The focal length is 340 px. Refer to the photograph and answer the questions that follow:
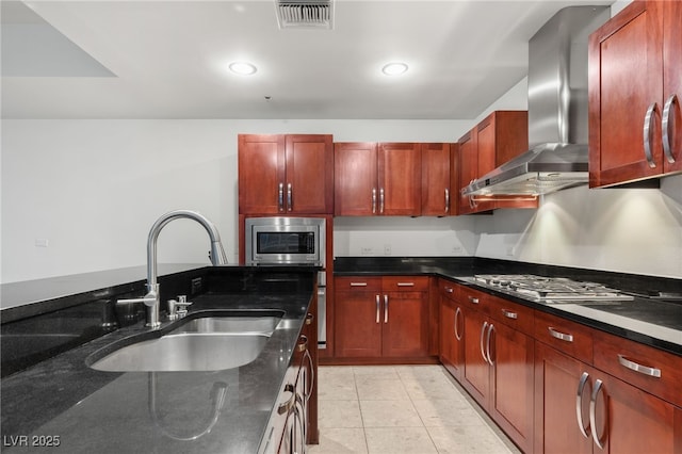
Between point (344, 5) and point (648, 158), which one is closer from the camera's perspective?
point (648, 158)

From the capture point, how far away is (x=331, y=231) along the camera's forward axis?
3.41m

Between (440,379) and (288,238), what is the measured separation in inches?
74.3

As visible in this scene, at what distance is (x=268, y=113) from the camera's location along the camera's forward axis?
3.81 m

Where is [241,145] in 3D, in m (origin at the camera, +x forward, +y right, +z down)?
(3.43, -1.00, -0.82)

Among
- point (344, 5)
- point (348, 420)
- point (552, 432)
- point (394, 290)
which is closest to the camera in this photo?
point (552, 432)

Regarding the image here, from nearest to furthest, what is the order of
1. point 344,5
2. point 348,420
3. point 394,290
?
point 344,5, point 348,420, point 394,290

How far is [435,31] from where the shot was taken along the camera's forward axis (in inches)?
87.0

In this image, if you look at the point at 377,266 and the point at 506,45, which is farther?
the point at 377,266

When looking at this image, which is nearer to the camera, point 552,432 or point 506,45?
point 552,432

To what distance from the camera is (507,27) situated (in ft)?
7.11

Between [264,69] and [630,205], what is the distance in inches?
104

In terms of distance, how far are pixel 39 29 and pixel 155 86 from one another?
0.96 meters

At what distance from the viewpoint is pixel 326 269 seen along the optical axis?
3.35m

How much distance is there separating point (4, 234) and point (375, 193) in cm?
425

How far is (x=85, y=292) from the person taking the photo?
104 cm

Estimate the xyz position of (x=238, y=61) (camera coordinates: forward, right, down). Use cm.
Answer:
(263, -79, -127)

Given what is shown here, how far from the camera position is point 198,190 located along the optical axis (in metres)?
3.98

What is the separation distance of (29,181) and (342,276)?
12.4ft

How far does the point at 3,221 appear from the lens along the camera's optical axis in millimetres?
3934

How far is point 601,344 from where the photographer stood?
52.1 inches

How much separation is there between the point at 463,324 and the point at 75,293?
253 centimetres

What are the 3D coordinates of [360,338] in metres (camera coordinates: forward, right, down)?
(3.34, 0.19, 1.09)
